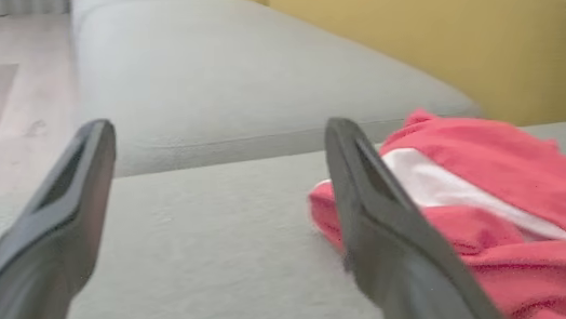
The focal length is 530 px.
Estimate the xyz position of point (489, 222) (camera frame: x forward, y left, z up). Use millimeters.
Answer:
(307, -111, -33)

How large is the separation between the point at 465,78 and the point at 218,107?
1.407ft

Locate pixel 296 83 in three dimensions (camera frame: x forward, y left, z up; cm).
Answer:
(77.1, -1.9, 11.1)

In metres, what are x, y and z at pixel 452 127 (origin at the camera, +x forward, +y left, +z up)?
(0.373, -0.113, 0.023)

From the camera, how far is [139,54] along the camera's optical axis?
92.7 centimetres

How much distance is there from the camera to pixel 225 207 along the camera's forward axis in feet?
1.338

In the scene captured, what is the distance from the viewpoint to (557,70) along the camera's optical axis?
76.3 cm

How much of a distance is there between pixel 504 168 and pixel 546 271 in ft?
0.238

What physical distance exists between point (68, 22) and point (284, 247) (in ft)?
10.158

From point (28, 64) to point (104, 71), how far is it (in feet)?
4.986

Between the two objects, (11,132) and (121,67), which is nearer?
(121,67)

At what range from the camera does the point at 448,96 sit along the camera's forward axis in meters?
0.808

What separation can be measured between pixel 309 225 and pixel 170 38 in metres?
0.731

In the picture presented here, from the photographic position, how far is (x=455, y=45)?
0.901 meters

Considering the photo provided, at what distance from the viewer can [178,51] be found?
912 millimetres

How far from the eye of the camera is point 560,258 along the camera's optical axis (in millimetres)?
280

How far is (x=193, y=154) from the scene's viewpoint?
633 millimetres

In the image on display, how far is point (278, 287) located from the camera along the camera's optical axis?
321mm

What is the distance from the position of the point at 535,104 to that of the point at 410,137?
50.3 centimetres
